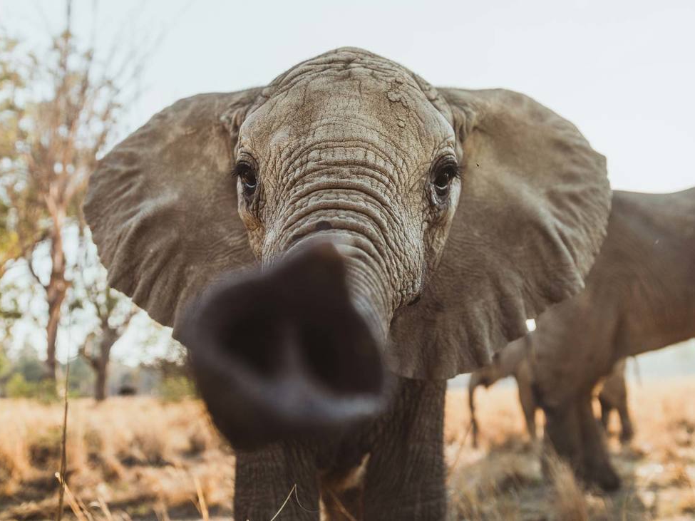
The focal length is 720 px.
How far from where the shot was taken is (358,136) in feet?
7.06

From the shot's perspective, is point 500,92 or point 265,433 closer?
point 265,433

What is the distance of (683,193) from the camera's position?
6576mm

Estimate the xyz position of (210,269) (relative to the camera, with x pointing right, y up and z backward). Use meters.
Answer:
(-0.51, -0.03, -2.72)

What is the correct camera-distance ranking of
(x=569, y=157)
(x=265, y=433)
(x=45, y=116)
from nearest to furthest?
(x=265, y=433) → (x=569, y=157) → (x=45, y=116)

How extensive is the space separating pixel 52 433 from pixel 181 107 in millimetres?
5976

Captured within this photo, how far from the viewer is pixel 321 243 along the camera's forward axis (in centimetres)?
124

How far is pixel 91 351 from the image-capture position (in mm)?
24220

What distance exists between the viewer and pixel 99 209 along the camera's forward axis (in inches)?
129

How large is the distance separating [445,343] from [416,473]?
681 millimetres

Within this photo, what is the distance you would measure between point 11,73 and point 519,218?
18.1 meters

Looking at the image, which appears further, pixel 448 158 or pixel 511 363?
pixel 511 363

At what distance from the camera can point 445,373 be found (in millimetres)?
2642

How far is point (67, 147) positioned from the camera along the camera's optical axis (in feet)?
57.1

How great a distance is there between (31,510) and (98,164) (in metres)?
3.15

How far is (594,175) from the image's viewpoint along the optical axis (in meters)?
3.23

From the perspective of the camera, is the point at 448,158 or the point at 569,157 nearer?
the point at 448,158

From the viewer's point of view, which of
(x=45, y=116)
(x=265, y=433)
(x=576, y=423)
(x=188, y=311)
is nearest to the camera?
(x=265, y=433)

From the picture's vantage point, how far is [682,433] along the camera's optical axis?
9.46 m

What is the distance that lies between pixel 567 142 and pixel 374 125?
4.46 feet

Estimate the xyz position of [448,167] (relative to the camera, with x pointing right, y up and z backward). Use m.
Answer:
(0.35, 0.32, -2.49)

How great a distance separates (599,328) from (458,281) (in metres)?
3.58

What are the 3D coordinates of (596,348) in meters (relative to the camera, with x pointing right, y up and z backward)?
(2.07, -0.73, -5.88)
